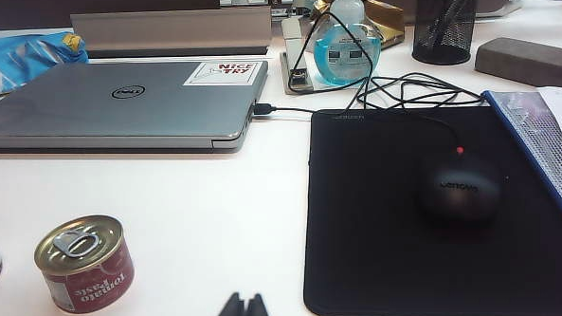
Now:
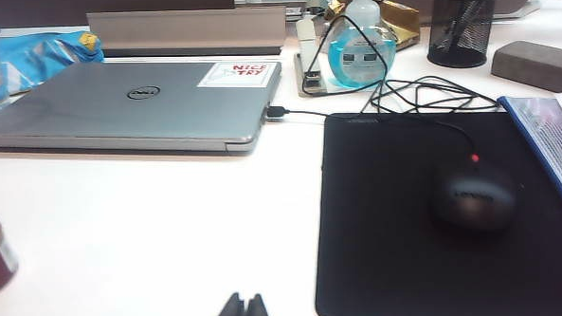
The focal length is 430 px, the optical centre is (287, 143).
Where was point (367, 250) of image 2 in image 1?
[354, 241]
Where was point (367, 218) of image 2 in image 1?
[354, 211]
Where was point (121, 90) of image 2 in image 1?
[106, 90]
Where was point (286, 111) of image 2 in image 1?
[273, 108]
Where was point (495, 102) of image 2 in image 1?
[479, 96]
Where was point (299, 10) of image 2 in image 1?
[284, 11]
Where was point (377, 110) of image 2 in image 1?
[363, 106]
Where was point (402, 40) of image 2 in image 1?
[387, 38]
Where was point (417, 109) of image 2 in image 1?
[403, 104]
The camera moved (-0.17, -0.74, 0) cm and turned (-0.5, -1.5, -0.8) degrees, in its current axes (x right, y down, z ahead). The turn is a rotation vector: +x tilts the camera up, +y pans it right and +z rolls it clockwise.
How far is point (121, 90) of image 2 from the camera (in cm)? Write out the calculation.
Match in image 1: (106, 90)
Lens distortion: small
Without the rotation = (106, 90) rotated by (0.5, 1.5, 0.8) degrees = (120, 84)
Parallax in y = 84 - 90 = -6 px, too small to triangulate
Depth by eye ≈ 55.4 cm
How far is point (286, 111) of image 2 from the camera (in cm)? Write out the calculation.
Match in image 1: (273, 108)
Lens distortion: small
Without the rotation = (273, 108) rotated by (0.5, 1.5, 0.8) degrees = (285, 104)
Parallax in y = 104 - 111 = -7 px, too small to triangulate
Depth by eye ≈ 50.1 cm
